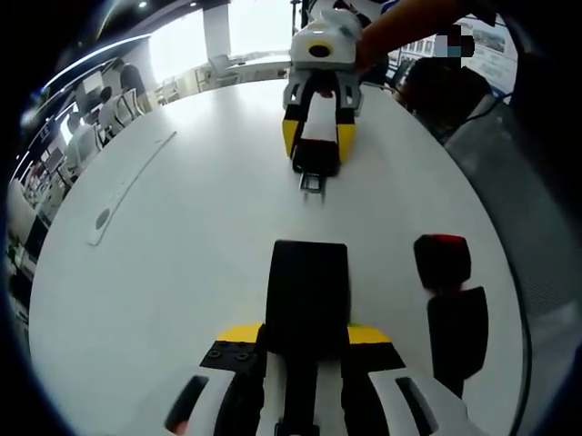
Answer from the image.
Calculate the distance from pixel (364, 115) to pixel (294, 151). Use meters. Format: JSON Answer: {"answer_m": 0.240}
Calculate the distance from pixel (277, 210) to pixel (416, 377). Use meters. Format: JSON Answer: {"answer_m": 0.173}
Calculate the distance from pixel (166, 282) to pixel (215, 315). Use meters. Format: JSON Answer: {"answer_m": 0.061}
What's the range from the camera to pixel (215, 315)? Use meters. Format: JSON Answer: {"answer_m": 0.130}
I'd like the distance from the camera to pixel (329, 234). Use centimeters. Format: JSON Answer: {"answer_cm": 17.2}
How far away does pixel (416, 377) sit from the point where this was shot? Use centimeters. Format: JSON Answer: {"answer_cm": 4.6}
